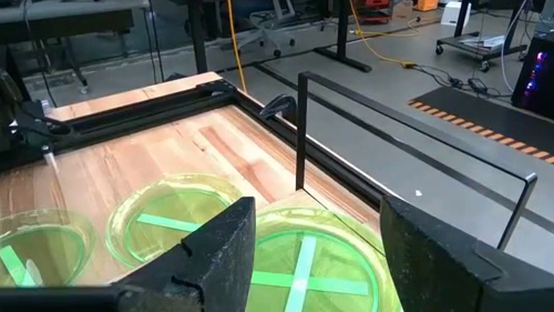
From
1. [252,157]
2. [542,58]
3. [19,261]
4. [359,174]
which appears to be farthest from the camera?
[542,58]

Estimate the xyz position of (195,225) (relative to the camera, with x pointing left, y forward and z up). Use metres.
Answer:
(0.094, 0.420, -0.080)

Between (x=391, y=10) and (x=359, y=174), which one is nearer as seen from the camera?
(x=359, y=174)

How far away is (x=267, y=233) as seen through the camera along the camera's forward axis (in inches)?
13.62

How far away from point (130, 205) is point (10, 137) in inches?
8.89

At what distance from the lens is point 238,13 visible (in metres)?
3.402

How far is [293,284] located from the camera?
29.7 centimetres

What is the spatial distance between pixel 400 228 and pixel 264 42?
145.52 inches

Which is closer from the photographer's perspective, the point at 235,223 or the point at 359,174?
the point at 235,223

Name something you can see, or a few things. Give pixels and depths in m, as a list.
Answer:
- yellow-green plate [309, 272]: 0.307 m

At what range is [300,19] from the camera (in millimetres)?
3900

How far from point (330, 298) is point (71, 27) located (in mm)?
794

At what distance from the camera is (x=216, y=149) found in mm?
555

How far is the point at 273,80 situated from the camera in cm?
300.5

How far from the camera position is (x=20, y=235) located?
1.353 ft

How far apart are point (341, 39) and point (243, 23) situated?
971 millimetres

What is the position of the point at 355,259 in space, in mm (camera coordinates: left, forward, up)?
(-69, 317, -90)

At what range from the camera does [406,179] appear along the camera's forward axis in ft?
6.197
